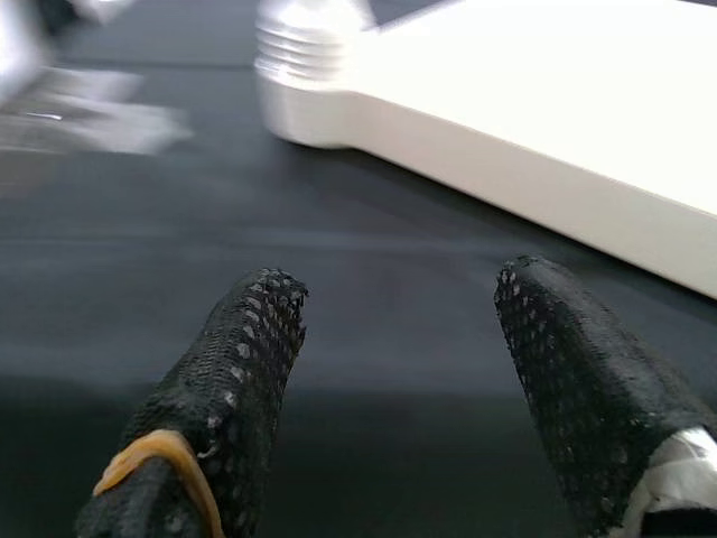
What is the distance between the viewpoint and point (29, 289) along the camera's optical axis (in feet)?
0.62

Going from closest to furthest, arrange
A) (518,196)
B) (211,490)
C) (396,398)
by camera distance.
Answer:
(211,490) < (396,398) < (518,196)

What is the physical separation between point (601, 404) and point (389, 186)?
199 mm

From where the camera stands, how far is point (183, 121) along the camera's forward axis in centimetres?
28.5

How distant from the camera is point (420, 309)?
0.621ft

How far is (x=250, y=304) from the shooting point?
79 millimetres

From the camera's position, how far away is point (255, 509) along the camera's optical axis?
0.07m

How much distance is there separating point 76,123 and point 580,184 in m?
0.29

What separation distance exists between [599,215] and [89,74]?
0.34m

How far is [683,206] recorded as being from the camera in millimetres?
182

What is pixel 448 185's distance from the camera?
0.830 ft

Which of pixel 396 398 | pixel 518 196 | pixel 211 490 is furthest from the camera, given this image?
pixel 518 196

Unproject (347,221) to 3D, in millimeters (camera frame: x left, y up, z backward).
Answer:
(7, 21, -228)

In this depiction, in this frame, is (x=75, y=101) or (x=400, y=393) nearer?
(x=400, y=393)

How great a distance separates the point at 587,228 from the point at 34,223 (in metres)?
0.26

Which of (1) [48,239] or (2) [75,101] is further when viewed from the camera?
(2) [75,101]

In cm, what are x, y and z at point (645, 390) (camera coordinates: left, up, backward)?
(-3.7, -1.7, -5.9)

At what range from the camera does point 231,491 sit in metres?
0.06

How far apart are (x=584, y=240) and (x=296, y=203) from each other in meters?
0.14

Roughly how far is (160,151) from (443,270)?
17.7cm

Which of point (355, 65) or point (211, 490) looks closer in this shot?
point (211, 490)

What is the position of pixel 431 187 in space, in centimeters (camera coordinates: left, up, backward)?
(-3.9, 4.1, -25.1)

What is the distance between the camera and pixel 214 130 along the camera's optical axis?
279mm
